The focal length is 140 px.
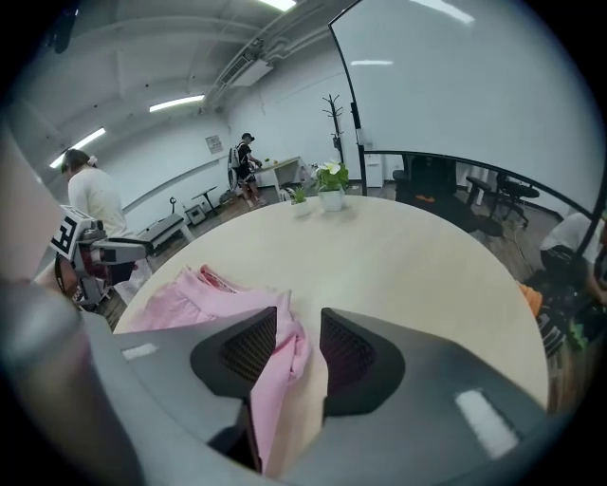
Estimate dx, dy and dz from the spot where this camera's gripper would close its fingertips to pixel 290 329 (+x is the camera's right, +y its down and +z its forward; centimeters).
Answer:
(-0.5, 5.8, 4.9)

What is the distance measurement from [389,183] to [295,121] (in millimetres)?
2334

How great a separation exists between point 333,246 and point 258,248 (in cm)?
19.3

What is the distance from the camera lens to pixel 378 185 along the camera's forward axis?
2296 mm

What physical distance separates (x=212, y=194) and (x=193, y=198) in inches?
32.86

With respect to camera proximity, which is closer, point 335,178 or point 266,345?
point 266,345

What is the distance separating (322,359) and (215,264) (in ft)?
1.126

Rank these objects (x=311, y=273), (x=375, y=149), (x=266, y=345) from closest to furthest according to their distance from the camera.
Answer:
(x=266, y=345) < (x=311, y=273) < (x=375, y=149)

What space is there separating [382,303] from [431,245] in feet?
0.545

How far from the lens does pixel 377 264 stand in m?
0.230

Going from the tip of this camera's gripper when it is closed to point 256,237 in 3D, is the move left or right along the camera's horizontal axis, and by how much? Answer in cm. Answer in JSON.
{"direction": "left", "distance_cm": 12.5}

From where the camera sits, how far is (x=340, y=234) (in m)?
0.325

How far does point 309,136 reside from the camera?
2.628 meters

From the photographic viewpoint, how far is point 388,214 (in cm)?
34.3

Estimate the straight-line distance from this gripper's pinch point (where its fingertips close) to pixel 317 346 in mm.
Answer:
96

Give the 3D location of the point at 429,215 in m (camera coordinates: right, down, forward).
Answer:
(0.325, -0.056, 0.291)

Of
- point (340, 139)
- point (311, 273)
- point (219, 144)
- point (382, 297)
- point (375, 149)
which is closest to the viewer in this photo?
point (382, 297)

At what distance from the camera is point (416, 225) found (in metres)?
0.278

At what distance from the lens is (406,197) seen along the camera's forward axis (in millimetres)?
889

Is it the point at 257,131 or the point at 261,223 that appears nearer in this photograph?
the point at 261,223

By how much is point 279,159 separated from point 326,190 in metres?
3.678

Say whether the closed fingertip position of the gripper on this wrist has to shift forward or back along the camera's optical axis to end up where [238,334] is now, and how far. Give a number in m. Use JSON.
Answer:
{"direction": "back", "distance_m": 0.042}

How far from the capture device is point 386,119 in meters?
0.542

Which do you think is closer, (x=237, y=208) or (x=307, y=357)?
(x=307, y=357)

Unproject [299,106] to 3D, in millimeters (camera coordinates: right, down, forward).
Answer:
(-31, -2701, 2343)

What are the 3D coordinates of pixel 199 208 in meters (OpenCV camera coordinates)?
(-2.811, -0.829, 3.476)

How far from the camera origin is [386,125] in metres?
0.566
